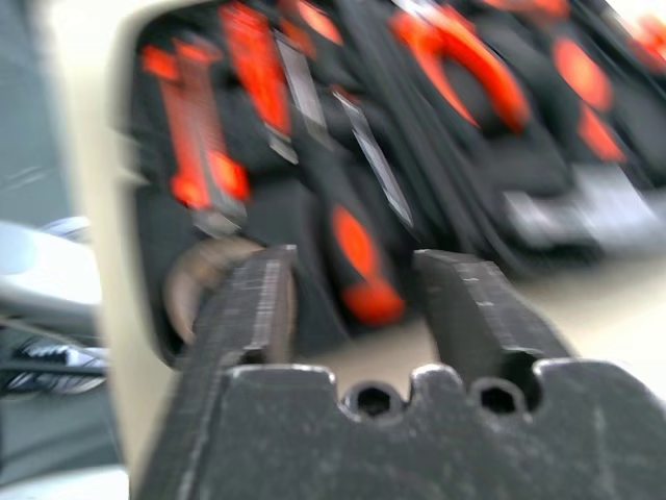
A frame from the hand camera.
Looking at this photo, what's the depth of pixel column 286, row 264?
9.2 cm
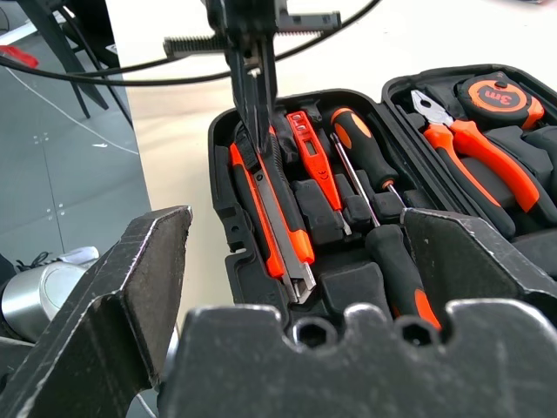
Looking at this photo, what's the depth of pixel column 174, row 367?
4.6 cm
